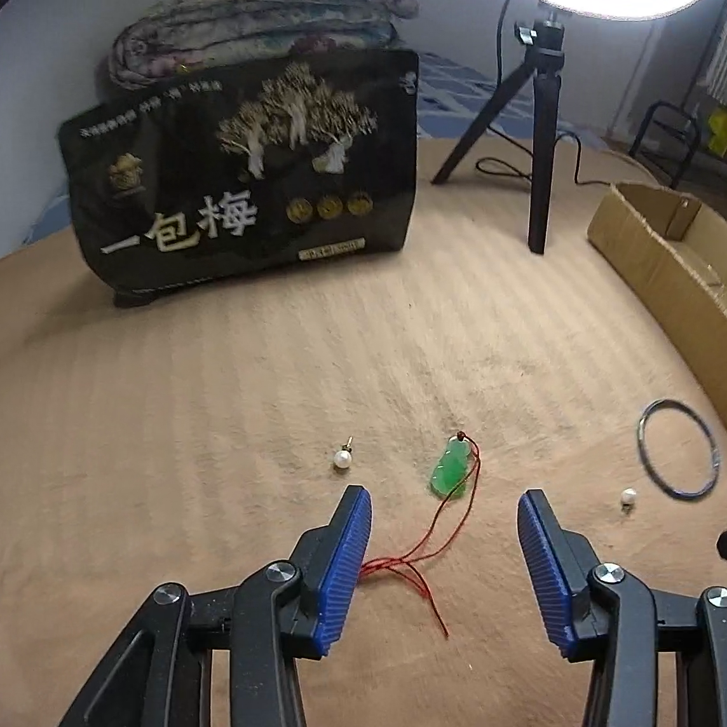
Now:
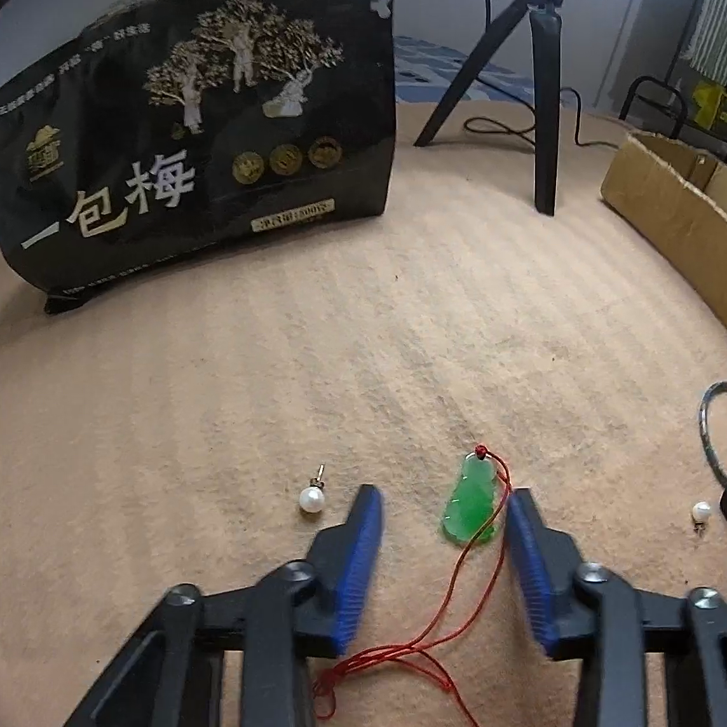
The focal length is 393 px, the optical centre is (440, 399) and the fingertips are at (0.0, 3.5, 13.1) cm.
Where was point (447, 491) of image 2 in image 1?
[435, 461]
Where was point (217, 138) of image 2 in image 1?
[275, 184]
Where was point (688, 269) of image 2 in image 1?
[652, 304]
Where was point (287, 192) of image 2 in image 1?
[328, 230]
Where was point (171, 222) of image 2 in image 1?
[234, 246]
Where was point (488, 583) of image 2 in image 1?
[458, 523]
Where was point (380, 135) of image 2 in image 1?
[403, 190]
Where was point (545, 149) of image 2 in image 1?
[538, 199]
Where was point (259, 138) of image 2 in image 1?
[309, 187]
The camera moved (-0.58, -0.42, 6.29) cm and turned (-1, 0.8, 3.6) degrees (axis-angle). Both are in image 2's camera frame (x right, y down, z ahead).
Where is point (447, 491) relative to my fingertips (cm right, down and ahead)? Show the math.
In image 1: (435, 461)
Lens distortion: small
With the camera's turn undone = (435, 461) rotated by (1, -0.8, -3.6) degrees = (433, 454)
Disparity in y = 454 - 491 = -37 px
Pixels from centre = 454 - 399 = 55 px
Depth = (focal length × move down - pixels from centre × move ahead) / disparity = (393 × (-0.42) - 55 × 6.29) / (-37) = (-165.06 - 345.95) / (-37) = -511.01 / (-37) = 13.8 cm
Right of the camera = (x - centre x) × depth / focal length = (447 - 440) × 13.8 / 393 = 0.2 cm
Down from the camera = (y - centre y) × depth / focal length = (491 - 399) × 13.8 / 393 = 3.2 cm
Offset = (right, down, depth) - fingertips = (0.2, 3.2, 13.8) - (0.0, 3.5, 13.1) = (0.2, -0.3, 0.7) cm
Between the fingers? maybe
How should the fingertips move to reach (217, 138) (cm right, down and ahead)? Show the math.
In image 1: (275, 184)
Lens distortion: too large to triangulate
Estimated depth ≈ 13.5 cm
Right of the camera ≈ -10.8 cm
Down from the camera ≈ -12.6 cm
Offset = (right, down, depth) - fingertips = (-10.8, -12.6, 13.5) - (0.0, 3.5, 13.1) = (-10.8, -16.1, 0.4) cm
Between the fingers? no
